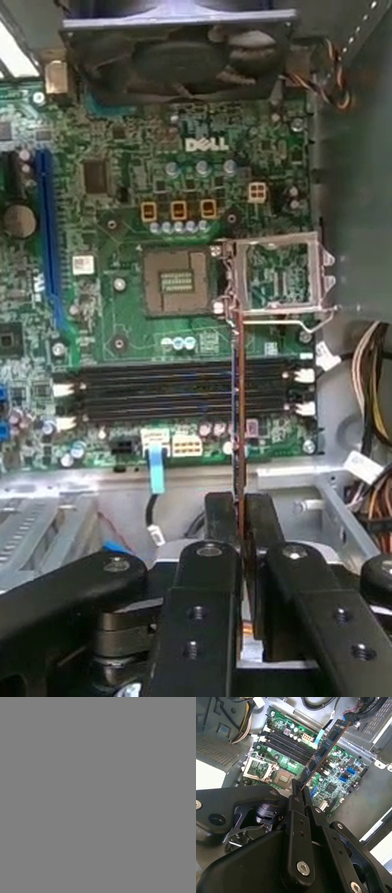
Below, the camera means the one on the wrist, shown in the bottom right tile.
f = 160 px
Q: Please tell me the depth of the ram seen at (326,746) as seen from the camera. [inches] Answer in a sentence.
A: Looking through the camera, the ram seen at (326,746) is about 5.6 in away.
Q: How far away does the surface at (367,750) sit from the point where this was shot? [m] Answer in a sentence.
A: From the viewpoint of this photo, the surface at (367,750) is 0.223 m away.
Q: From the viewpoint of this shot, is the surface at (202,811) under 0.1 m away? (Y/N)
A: Y
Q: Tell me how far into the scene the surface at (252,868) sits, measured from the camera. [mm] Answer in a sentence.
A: From where the picture was taken, the surface at (252,868) is about 61 mm away.
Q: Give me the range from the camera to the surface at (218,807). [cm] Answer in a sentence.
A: In this image, the depth of the surface at (218,807) is roughly 7.5 cm.
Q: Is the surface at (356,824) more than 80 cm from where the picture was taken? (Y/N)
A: N
